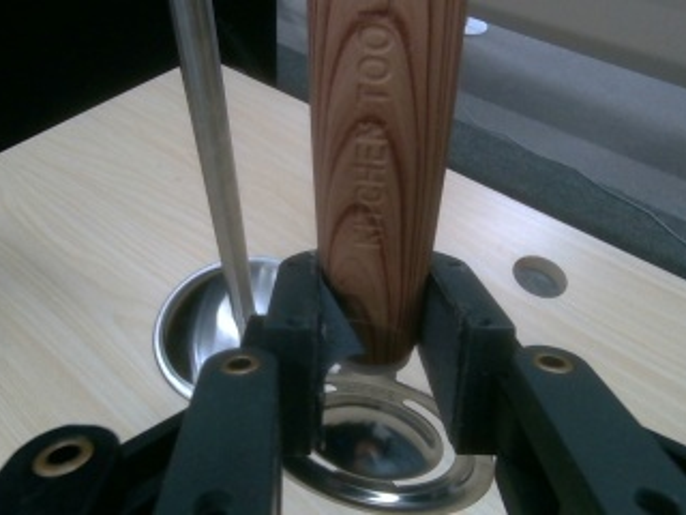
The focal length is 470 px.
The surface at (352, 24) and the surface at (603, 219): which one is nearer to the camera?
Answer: The surface at (352, 24)
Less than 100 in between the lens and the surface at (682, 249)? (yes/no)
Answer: Yes
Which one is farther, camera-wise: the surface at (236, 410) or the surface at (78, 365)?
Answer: The surface at (78, 365)
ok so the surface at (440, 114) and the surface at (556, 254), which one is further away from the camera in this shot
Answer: The surface at (556, 254)
